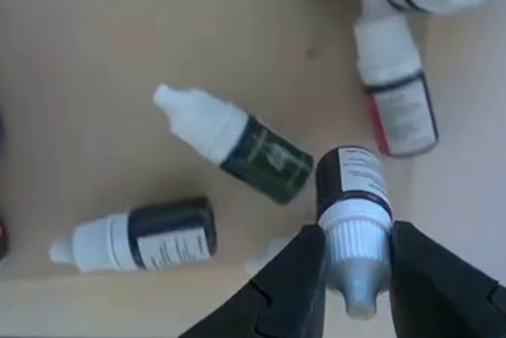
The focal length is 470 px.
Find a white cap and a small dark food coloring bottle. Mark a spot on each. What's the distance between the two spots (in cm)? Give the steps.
White cap: at (209, 120), depth ~ 13.0 cm
Small dark food coloring bottle: at (160, 236), depth ~ 13.5 cm
Difference in the image plane ~ 3.6 cm
Depth difference = 13.5 - 13.0 = 0.5 cm
Straight-line distance = sqrt(difference in the image plane**2 + depth difference**2) = sqrt(3.6**2 + 0.5**2) = 3.6 cm
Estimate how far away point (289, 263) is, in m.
0.082
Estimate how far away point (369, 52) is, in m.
0.128
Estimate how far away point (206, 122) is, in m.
0.130
